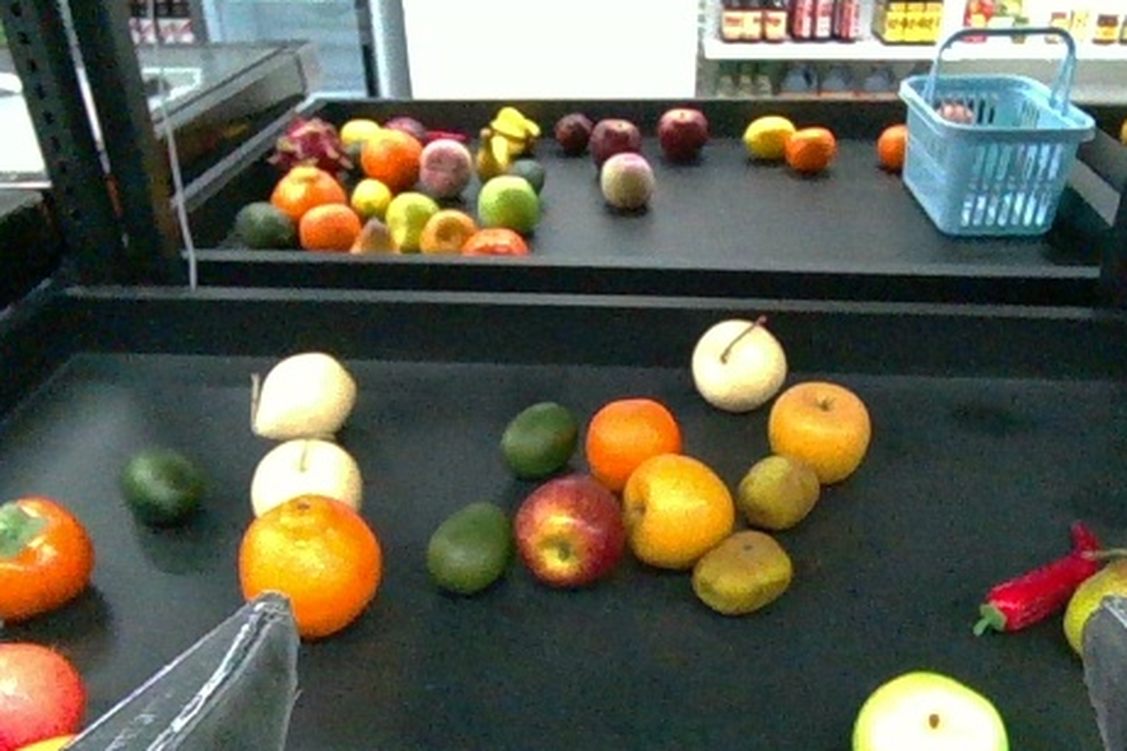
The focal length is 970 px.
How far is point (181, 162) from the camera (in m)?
1.42
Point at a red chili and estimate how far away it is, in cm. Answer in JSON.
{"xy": [1028, 598], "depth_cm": 68.0}
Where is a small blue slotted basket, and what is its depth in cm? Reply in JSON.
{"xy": [989, 171], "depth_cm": 133.6}
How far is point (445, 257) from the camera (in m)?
1.12
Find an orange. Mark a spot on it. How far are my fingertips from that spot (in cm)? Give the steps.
Where the fingertips would meet: at (679, 631), depth ≈ 10.0 cm
Orange: at (306, 549), depth ≈ 64.4 cm
Ahead = object depth - fingertip depth = 64.4 - 10.0 = 54.4 cm
Right of the fingertips ≈ -20.5 cm
Down from the fingertips ≈ 6.8 cm
Total distance = sqrt(ahead^2 + right^2 + down^2) = sqrt(54.4^2 + (-20.5)^2 + 6.8^2) = 58.5 cm
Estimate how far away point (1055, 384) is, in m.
0.99
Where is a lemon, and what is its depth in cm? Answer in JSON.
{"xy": [767, 135], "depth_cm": 169.7}
